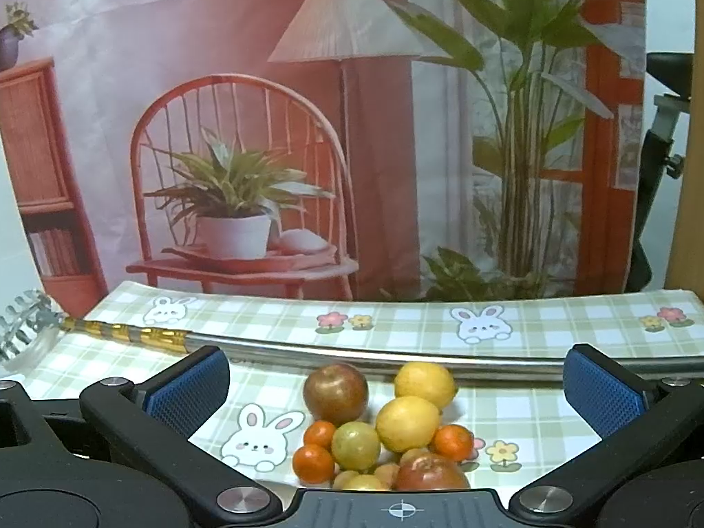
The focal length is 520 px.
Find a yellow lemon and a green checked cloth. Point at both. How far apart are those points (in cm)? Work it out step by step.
Yellow lemon: at (418, 379), depth ≈ 49.6 cm
Green checked cloth: at (524, 429), depth ≈ 48.1 cm
Difference in the image plane ≈ 11.9 cm
Depth difference = 49.6 - 48.1 = 1.5 cm
Distance = √(difference in the image plane² + depth difference²) = √(11.9² + 1.5²) = 12.0 cm
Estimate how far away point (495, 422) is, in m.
0.49
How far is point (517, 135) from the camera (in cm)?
80.8
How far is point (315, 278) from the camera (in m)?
0.93
